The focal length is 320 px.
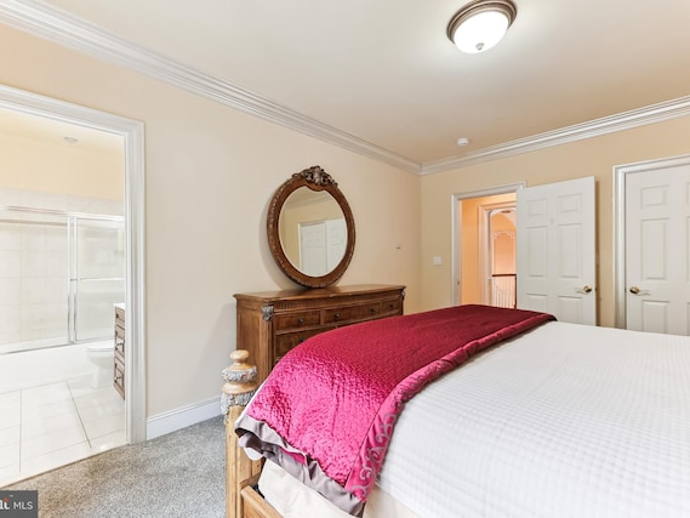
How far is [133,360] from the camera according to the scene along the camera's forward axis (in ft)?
6.63

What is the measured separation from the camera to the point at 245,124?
2616 millimetres

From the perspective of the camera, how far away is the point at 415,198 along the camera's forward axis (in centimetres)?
441

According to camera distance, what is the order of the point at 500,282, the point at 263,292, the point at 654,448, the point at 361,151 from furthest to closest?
the point at 500,282
the point at 361,151
the point at 263,292
the point at 654,448

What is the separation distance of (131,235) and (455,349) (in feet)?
6.58

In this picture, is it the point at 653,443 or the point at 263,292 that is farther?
the point at 263,292

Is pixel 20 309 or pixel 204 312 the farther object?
pixel 20 309

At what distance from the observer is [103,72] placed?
6.39ft

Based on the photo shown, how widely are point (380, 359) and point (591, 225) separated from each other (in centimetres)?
307

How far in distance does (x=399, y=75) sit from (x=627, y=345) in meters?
2.12

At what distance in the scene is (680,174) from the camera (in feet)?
9.07

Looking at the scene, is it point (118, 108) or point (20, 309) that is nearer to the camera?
point (118, 108)

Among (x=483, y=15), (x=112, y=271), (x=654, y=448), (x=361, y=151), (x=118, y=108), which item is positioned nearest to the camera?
(x=654, y=448)

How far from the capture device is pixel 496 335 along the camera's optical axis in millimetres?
1467

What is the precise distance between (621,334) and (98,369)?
15.0ft

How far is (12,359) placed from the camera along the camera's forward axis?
11.0 ft

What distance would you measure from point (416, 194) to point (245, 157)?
256 centimetres

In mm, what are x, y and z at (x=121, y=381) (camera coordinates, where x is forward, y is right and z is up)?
(2732, -1903, -1045)

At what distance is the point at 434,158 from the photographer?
4144 millimetres

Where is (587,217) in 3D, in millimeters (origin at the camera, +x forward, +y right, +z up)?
(3122, 2331, 395)

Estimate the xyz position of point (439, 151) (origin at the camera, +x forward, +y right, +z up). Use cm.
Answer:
(387, 113, 129)

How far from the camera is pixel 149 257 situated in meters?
2.10

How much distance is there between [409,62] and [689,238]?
9.05ft
